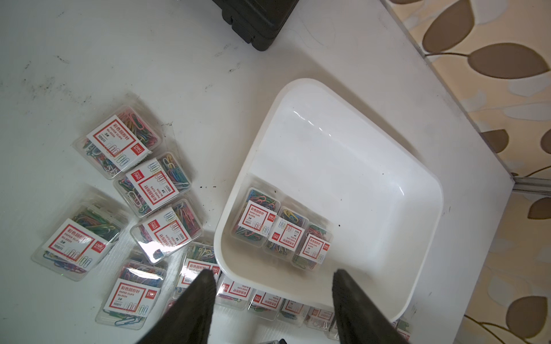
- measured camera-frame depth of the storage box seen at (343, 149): 33.8 cm
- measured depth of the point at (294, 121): 30.4 cm
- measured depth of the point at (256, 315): 28.9 cm
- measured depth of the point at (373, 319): 6.4 cm
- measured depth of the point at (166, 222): 23.2 cm
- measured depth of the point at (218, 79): 26.5 cm
